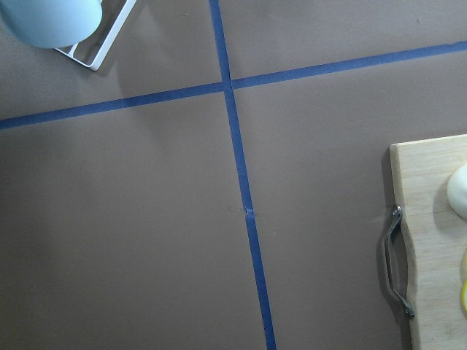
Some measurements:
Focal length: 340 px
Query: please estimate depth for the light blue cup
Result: Around 0.24 metres
